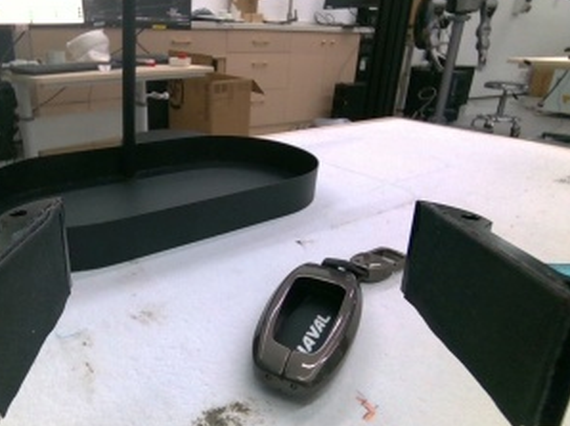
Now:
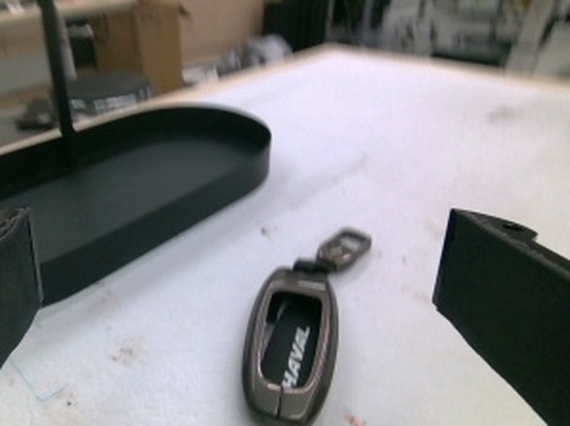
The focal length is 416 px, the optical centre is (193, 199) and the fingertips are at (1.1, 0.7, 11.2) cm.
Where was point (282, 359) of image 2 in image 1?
[296, 334]
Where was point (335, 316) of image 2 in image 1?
[358, 309]
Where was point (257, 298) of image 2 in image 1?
[279, 285]
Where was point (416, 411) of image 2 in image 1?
[436, 404]
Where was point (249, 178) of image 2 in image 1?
[293, 200]
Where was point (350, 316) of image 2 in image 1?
[377, 318]
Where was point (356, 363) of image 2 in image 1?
[376, 356]
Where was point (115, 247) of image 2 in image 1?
[153, 230]
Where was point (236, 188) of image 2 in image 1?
[278, 206]
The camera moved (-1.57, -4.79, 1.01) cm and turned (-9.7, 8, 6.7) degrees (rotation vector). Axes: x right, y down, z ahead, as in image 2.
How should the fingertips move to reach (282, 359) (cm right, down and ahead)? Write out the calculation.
In image 1: (296, 334)
Lens distortion: small
Corrected for the turn = (296, 334) rotated by (9.7, -8, -6.7) degrees = (243, 248)
Parallax in y = 248 − 359 = -111 px
Pixels from centre = 248 − 199 = 49 px
Depth = (focal length × move down − pixels from centre × move ahead) / parallax = (416 × (-4.79) − 49 × 1.01) / (-111) = (-1992.64 − 49.49) / (-111) = -2042.13 / (-111) = 18.4 cm
Right of the camera = (x − centre x) × depth / focal length = (282 − 193) × 18.4 / 416 = 3.9 cm
Down from the camera = (y − centre y) × depth / focal length = (359 − 199) × 18.4 / 416 = 7.1 cm
From the fingertips = (right, down, depth) − fingertips = (3.9, 7.1, 18.4) − (1.1, 0.7, 11.2) = (2.8, 6.4, 7.2) cm
Between the fingers? no
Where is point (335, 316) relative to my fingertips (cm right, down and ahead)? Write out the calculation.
In image 1: (358, 309)
Lens distortion: small
Corrected for the turn = (358, 309) rotated by (9.7, -8, -6.7) degrees = (297, 218)
Parallax in y = 218 − 316 = -98 px
Pixels from centre = 218 − 199 = 19 px
Depth = (focal length × move down − pixels from centre × move ahead) / parallax = (416 × (-4.79) − 19 × 1.01) / (-98) = (-1992.64 − 19.19) / (-98) = -2011.83 / (-98) = 20.5 cm
Right of the camera = (x − centre x) × depth / focal length = (335 − 193) × 20.5 / 416 = 7.0 cm
Down from the camera = (y − centre y) × depth / focal length = (316 − 199) × 20.5 / 416 = 5.8 cm
From the fingertips = (right, down, depth) − fingertips = (7.0, 5.8, 20.5) − (1.1, 0.7, 11.2) = (5.9, 5.1, 9.3) cm
Between the fingers? no
